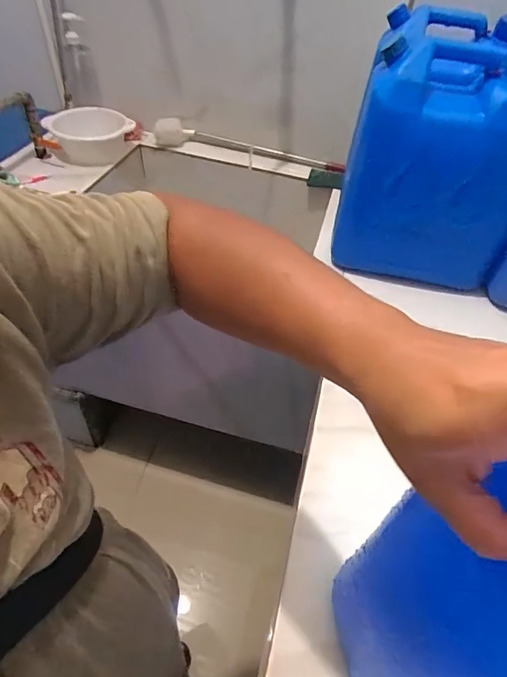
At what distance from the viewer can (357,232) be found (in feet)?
2.895

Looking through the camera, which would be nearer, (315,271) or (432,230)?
(315,271)

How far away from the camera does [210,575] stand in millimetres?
1616

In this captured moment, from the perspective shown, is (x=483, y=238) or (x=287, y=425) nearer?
(x=483, y=238)

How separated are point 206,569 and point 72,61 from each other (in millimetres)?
1725

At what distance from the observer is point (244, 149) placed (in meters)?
1.269

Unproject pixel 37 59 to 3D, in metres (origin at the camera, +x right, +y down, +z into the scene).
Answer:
(-0.592, -0.764, 1.160)

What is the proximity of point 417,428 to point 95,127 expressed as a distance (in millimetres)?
1391

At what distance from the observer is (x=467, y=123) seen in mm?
688

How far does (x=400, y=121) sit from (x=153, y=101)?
83.1cm

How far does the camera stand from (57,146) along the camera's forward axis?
44.38 inches

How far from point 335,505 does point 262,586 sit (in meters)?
1.252

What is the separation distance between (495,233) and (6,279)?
0.784m

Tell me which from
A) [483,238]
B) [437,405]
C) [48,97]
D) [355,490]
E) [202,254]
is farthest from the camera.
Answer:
[48,97]

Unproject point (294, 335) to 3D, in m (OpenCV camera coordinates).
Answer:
(0.027, -0.002, 0.273)

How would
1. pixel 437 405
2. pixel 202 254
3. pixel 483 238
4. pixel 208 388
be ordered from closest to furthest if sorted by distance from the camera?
pixel 437 405 < pixel 202 254 < pixel 483 238 < pixel 208 388

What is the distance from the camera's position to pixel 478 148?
696 mm

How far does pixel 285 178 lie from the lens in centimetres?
119.9

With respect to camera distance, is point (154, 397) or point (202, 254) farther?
point (154, 397)

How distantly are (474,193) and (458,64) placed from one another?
205 mm

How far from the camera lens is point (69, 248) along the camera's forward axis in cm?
27.5

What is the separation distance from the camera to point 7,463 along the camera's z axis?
256 mm

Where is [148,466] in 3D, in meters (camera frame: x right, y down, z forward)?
(-0.367, 0.446, 1.481)
